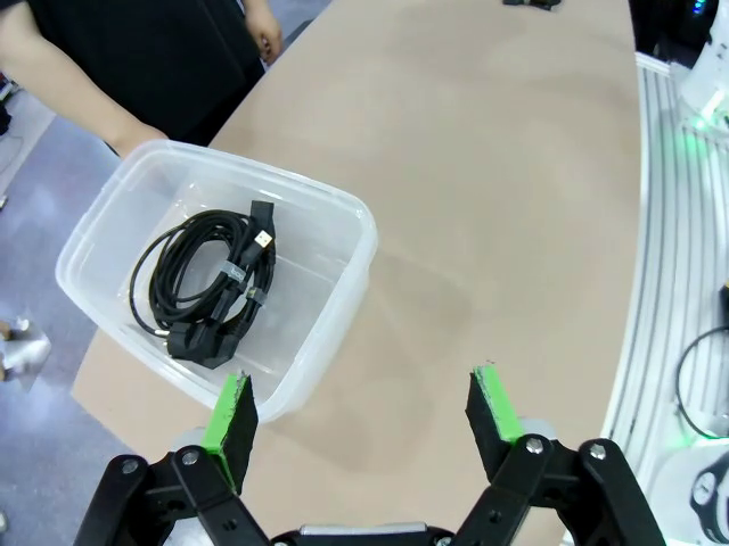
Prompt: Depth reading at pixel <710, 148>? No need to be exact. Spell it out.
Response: sixty-one centimetres

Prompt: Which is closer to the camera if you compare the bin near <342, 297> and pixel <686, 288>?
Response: the bin near <342, 297>

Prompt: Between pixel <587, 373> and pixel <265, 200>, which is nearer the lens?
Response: pixel <587, 373>

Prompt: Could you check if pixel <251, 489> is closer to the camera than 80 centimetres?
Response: yes

